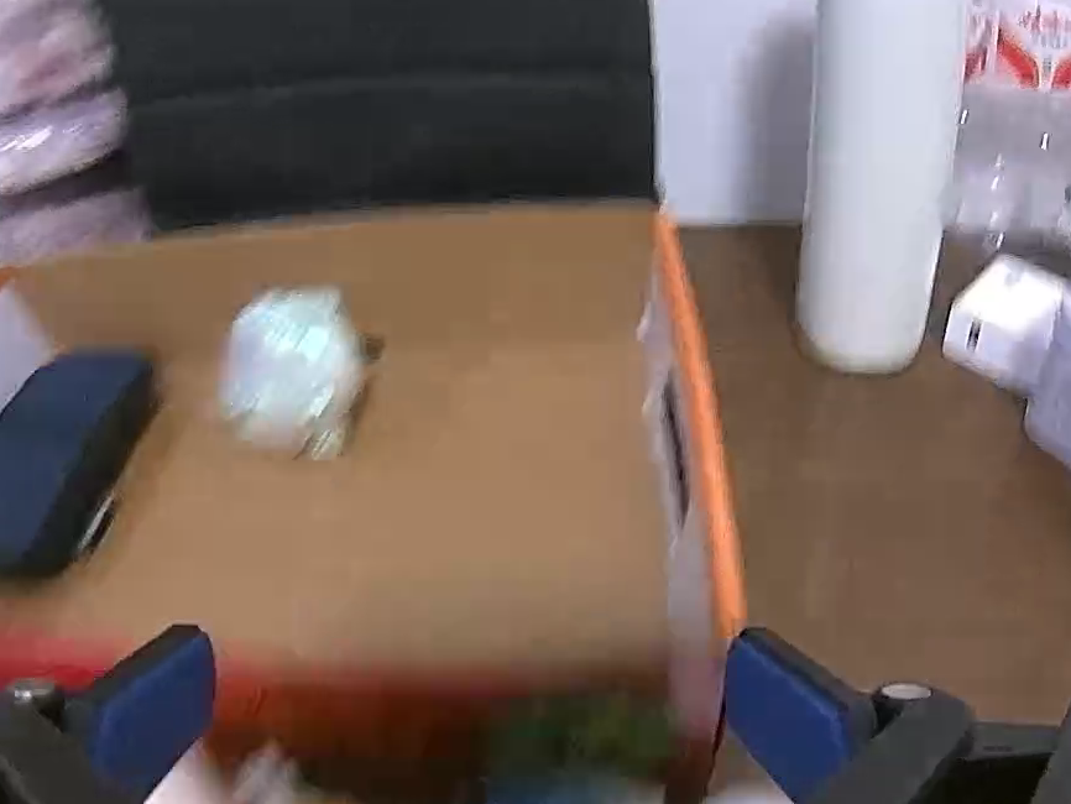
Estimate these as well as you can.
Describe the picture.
Two blue-padded gripper fingers reach towards a brown surface holding a crumpled pale item and a dark object, with a white cylinder standing to the right.

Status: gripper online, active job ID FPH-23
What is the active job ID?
The active job ID is FPH-23.

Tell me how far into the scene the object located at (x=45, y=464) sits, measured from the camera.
0.350 m

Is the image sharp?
No, much of it is blurred, especially towards the bottom.

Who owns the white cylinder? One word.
Unknown

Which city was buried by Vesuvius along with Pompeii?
Herculaneum was also buried by the eruption of Vesuvius in AD 79.

